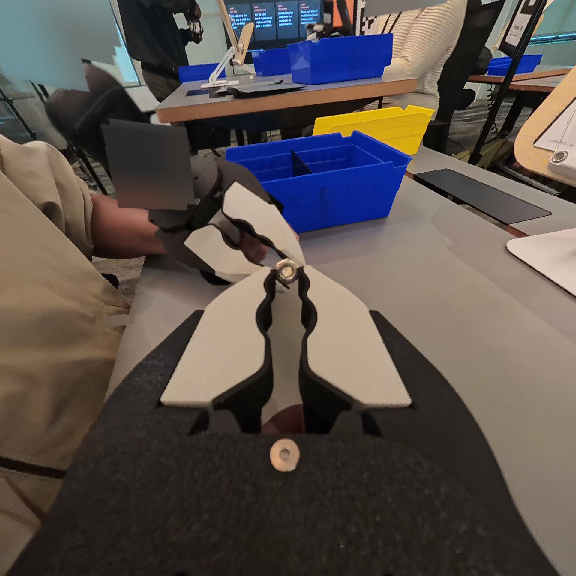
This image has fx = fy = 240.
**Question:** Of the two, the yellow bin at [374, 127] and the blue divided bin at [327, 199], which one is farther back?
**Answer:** The yellow bin

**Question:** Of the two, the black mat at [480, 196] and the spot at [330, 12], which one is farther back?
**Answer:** The spot at [330, 12]

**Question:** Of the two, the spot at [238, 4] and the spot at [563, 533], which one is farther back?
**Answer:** The spot at [238, 4]

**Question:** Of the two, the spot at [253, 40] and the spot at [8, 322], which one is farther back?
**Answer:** The spot at [253, 40]

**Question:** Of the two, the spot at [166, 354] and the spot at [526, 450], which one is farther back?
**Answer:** The spot at [526, 450]

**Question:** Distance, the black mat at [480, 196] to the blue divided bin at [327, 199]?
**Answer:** ~13.2 inches

